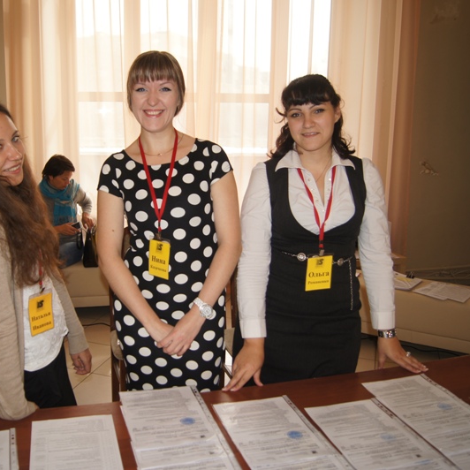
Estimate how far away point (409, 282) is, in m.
3.626
